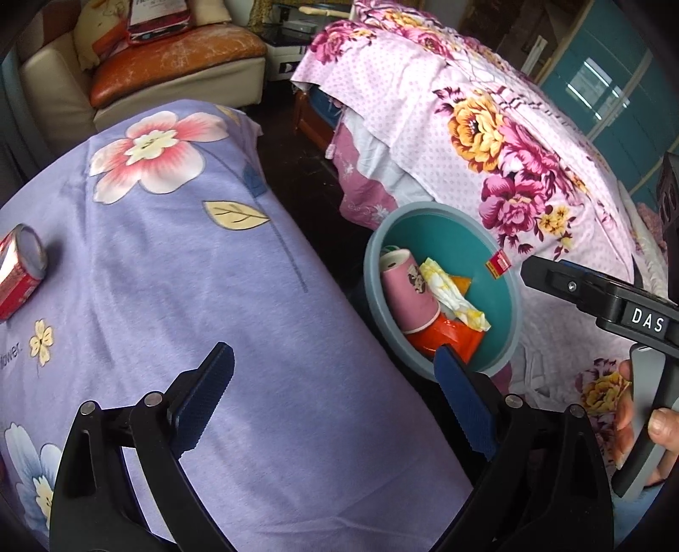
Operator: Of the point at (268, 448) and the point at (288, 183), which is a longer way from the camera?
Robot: point at (288, 183)
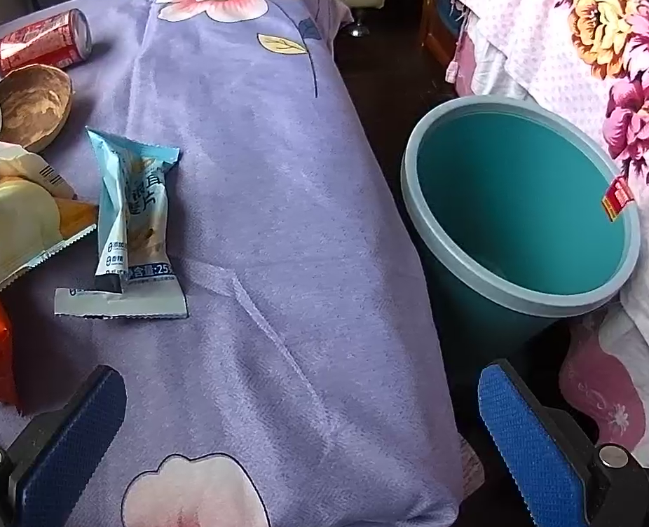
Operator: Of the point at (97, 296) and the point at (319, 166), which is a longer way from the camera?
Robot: point at (319, 166)
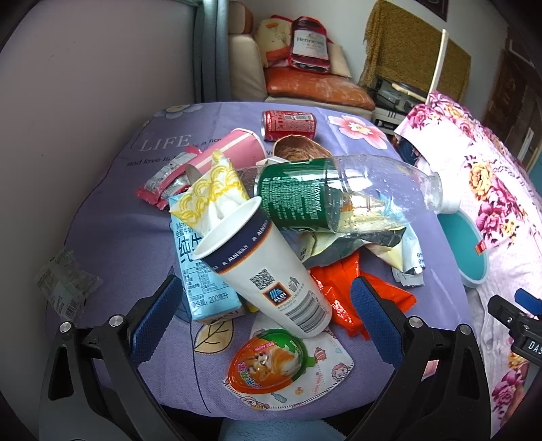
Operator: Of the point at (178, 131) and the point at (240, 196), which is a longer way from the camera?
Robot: point at (178, 131)
